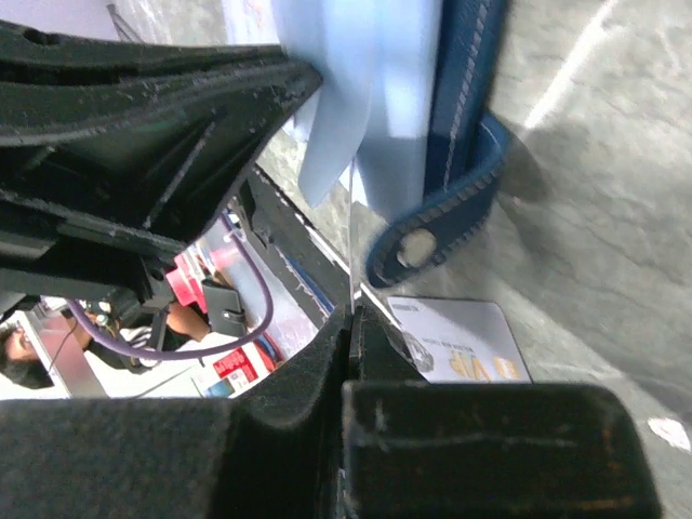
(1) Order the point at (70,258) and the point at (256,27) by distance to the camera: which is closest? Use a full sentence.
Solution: The nearer to the camera, of the point at (70,258) and the point at (256,27), is the point at (70,258).
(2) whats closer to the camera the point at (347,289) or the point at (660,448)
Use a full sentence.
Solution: In the comparison between the point at (347,289) and the point at (660,448), the closer to the camera is the point at (660,448).
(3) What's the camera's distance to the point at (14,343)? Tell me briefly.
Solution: Measured from the camera, the point at (14,343) is 175.2cm away.
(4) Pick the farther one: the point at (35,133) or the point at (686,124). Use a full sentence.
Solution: Depth comparison of the point at (35,133) and the point at (686,124): the farther is the point at (35,133).
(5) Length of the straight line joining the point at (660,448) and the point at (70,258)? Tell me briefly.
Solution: Straight-line distance, the point at (660,448) to the point at (70,258): 17.8cm.
